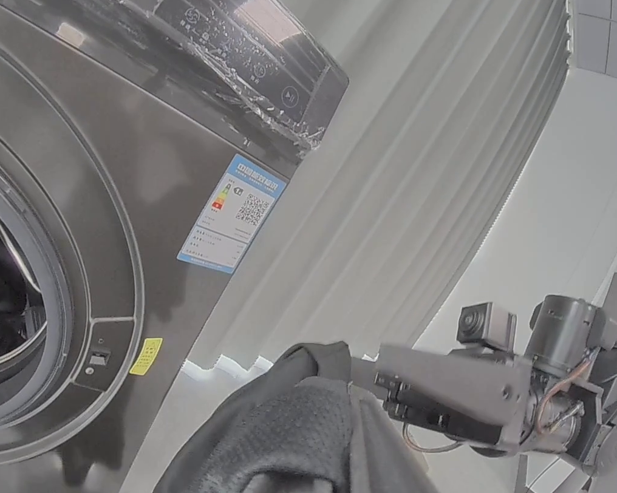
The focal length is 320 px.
Find out if the spot at pixel x=258, y=95 is farther than 0.4 meters from the camera
Answer in JSON. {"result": false}
The spot at pixel x=455, y=172 and the spot at pixel x=98, y=261: distance, in m? Answer in JSON. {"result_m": 1.45}
the camera and the spot at pixel x=569, y=88 less than 4 meters apart? Answer in JSON. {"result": true}
am i right that the spot at pixel x=98, y=261 is further from camera than the spot at pixel x=455, y=172
Answer in JSON. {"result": false}
